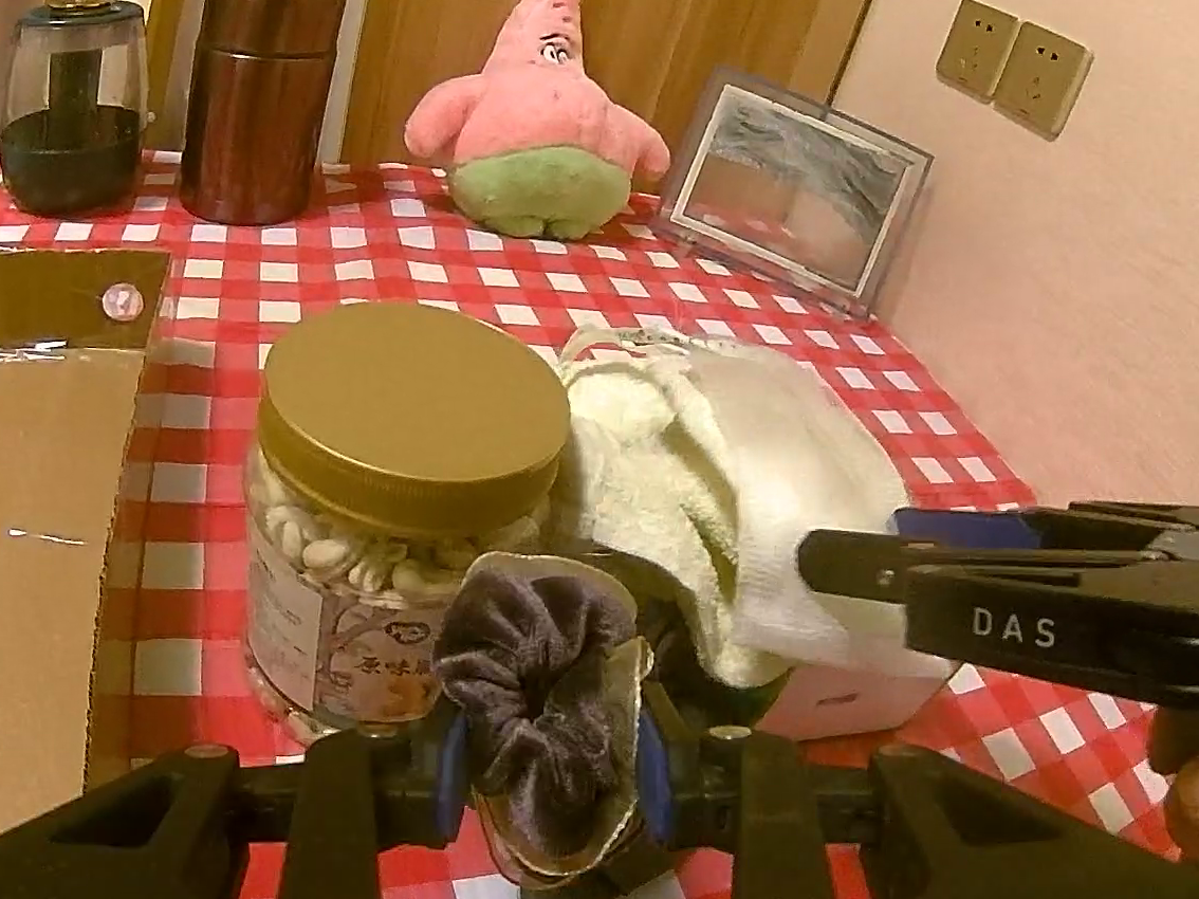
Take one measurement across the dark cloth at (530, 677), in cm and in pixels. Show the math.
Physical size ≈ 4.7 cm
Endpoints: (516, 829), (540, 577)
Size in the image = √((540 - 516)² + (829 - 577)²) = 253 px
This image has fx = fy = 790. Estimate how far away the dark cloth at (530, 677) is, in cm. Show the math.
Distance = focal length × physical size / size in the image = 790 × 4.7 / 253 = 14.7 cm
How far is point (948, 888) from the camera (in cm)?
6.0
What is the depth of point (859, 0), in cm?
66.8
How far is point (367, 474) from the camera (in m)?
0.19
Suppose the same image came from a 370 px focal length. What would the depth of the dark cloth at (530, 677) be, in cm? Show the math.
Distance = focal length × physical size / size in the image = 370 × 4.7 / 253 = 6.9 cm
